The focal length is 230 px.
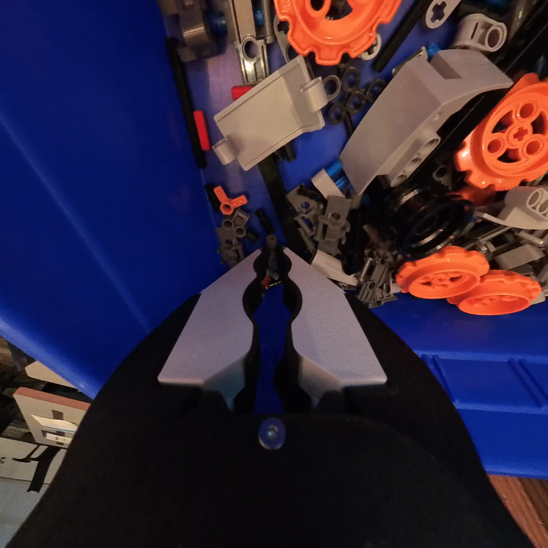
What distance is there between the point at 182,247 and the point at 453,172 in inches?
5.37

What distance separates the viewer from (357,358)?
6.9cm

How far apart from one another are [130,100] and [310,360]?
0.10 metres

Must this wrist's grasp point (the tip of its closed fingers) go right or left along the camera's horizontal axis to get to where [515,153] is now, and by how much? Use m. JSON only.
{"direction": "right", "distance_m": 0.097}

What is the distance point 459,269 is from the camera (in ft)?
0.35

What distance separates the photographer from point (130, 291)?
0.08 meters

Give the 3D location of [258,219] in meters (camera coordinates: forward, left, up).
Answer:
(0.139, 0.010, 0.033)

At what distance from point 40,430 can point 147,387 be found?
6.943 feet

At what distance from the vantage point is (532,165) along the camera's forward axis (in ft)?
0.30

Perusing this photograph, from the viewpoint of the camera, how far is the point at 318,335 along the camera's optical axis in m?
0.08

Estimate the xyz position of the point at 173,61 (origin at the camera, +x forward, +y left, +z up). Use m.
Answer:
(0.090, 0.040, 0.083)

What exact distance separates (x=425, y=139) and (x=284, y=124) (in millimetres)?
54

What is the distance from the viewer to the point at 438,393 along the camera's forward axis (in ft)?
0.20

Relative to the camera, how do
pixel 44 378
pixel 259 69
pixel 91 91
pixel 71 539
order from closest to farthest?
1. pixel 71 539
2. pixel 91 91
3. pixel 259 69
4. pixel 44 378

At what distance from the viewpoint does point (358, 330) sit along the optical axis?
7.9 cm

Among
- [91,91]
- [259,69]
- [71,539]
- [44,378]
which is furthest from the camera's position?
[44,378]

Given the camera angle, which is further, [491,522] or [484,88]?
[484,88]

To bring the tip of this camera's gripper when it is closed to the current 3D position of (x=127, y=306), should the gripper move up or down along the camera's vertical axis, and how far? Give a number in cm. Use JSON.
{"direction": "down", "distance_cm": 2.7}

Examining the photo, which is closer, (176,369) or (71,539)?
(71,539)

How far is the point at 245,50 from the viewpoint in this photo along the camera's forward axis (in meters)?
0.09

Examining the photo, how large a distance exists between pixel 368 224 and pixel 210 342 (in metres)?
0.09

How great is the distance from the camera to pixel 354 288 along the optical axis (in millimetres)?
157

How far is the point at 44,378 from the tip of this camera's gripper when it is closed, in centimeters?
138.7

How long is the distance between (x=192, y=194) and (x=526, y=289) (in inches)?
7.13

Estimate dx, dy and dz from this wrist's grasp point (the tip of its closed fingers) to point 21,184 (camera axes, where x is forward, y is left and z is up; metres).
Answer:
(-0.104, 0.053, 0.003)

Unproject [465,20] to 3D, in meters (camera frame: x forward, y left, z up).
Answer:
(0.077, -0.064, 0.085)
